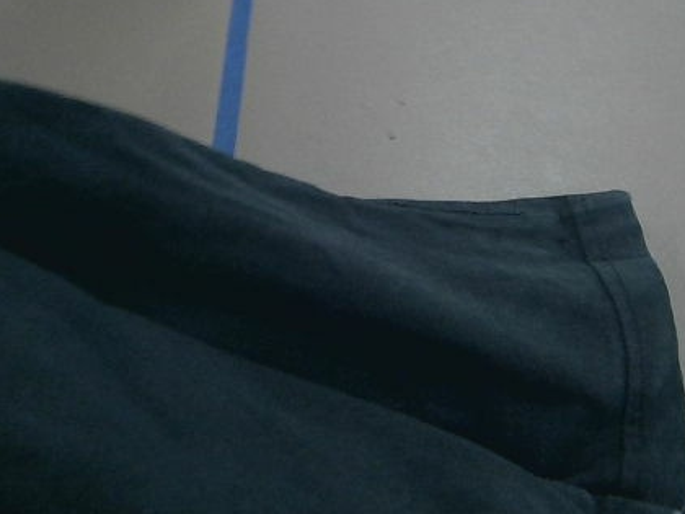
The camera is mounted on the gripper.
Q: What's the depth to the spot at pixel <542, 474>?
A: I'd say 26.2 cm.
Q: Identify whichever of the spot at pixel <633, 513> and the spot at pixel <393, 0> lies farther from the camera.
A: The spot at pixel <393, 0> is the farther one.
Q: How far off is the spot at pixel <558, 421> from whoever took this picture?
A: It's 26.6 cm away.
